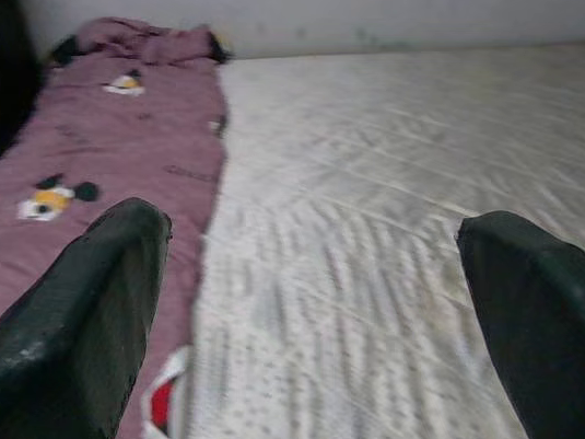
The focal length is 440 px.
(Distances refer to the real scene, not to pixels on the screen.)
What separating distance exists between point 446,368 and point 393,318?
0.08 m

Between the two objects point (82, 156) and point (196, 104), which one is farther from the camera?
point (196, 104)

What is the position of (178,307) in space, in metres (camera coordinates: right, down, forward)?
(-0.136, 0.104, 0.530)

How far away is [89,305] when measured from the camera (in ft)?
0.20

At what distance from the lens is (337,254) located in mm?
642

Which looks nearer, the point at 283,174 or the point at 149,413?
the point at 149,413

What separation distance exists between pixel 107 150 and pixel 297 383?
59.9 centimetres

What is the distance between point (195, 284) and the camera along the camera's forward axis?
0.58 m

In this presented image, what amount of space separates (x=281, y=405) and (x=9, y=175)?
0.66 meters

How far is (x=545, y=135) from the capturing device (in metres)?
0.93

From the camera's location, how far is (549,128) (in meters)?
0.95

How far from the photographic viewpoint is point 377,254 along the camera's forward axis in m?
0.64

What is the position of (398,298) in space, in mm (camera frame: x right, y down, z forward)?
(135, 100, 576)

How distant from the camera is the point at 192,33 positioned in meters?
1.21

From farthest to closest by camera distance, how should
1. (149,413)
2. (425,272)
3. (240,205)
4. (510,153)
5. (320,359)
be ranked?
(510,153) > (240,205) > (425,272) > (320,359) > (149,413)

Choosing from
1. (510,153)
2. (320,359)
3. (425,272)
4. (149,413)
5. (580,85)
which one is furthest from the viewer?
(580,85)

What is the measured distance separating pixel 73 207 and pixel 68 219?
0.03m

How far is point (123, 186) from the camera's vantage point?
2.445ft

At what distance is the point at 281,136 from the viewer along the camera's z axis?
0.93m

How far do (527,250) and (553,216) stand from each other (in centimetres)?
73.1

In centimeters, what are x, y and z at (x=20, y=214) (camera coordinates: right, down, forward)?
(-43.5, -0.9, 69.5)

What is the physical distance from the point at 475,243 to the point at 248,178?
0.72m

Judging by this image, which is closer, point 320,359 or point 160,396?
point 160,396
